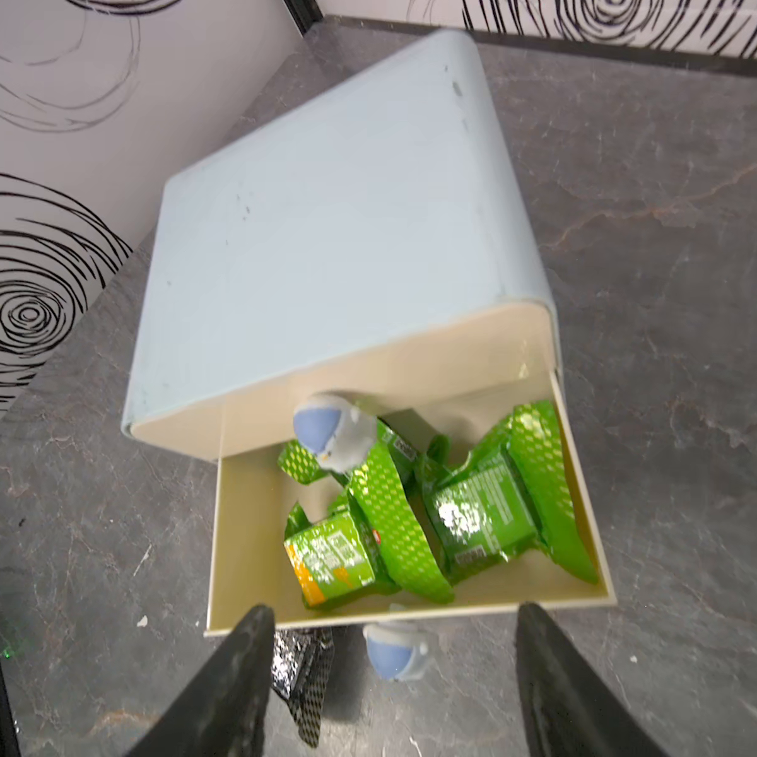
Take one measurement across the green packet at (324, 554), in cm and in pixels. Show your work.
Actual size ≈ 4.4 cm
Edges: (292, 566), (376, 537)
Apparent size = √((376 - 292)² + (566 - 537)²) = 89 px
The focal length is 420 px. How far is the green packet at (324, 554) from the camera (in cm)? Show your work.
Distance from the camera = focal length · actual size / apparent size = 420 · 4.4 / 89 = 20.8 cm
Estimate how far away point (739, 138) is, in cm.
28.4
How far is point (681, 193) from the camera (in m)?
0.286
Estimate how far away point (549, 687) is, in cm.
7.5
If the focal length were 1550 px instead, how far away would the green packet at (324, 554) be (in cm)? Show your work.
Distance from the camera = focal length · actual size / apparent size = 1550 · 4.4 / 89 = 76.6 cm
